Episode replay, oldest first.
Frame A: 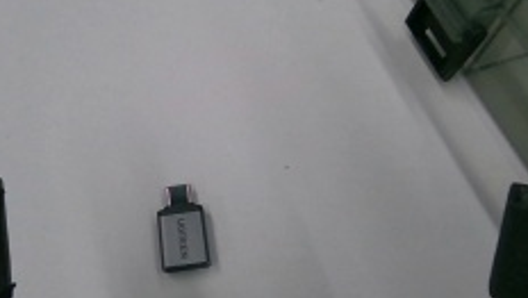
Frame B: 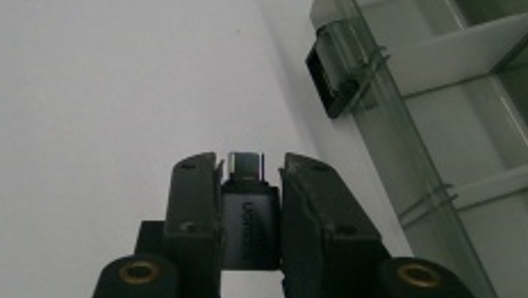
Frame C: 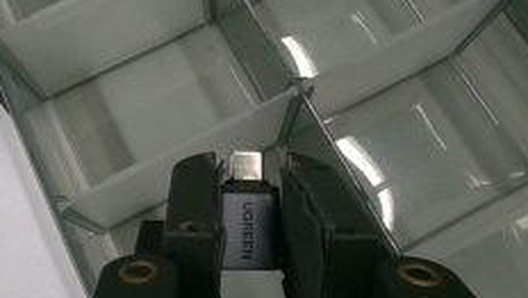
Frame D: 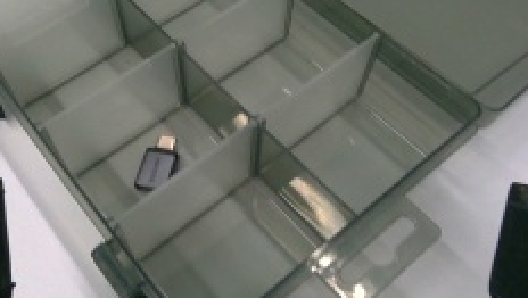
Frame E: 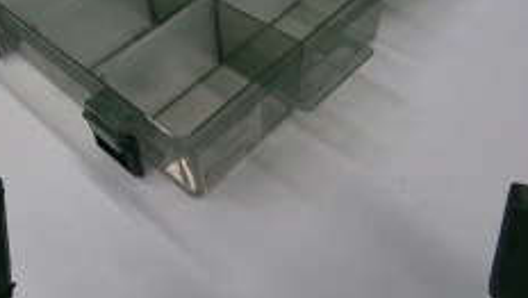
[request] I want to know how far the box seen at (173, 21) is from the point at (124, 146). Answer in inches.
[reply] 2.2
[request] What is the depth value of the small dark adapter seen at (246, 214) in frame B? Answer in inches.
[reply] 3.4
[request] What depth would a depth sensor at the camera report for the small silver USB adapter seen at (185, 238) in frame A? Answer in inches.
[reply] 5.7
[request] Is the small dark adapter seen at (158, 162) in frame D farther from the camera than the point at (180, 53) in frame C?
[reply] yes
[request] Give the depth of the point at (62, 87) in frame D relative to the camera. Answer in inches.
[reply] 9.0
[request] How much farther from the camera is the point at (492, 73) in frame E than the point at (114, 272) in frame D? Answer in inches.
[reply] 3.2
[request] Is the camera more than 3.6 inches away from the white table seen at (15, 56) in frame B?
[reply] yes
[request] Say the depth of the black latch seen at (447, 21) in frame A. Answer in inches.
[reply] 6.5
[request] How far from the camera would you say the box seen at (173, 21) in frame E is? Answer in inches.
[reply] 7.9
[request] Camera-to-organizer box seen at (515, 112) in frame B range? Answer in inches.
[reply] 8.2
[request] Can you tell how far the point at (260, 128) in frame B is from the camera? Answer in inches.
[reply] 7.8
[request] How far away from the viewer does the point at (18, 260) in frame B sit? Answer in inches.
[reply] 6.7
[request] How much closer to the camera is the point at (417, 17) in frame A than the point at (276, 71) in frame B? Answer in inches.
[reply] 1.1
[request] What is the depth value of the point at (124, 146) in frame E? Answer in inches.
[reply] 7.3
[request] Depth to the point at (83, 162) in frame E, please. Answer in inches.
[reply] 8.2
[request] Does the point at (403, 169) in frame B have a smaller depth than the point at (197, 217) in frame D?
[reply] yes
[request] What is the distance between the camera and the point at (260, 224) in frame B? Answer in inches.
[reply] 3.4
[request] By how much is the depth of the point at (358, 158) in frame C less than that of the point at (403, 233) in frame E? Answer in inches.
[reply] 1.2
